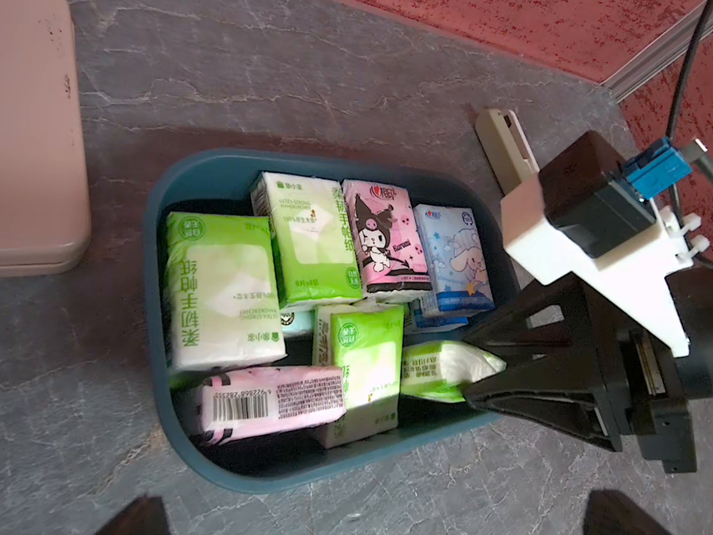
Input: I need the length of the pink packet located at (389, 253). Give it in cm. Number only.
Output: 7.5
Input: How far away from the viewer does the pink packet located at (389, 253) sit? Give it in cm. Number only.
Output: 28.1
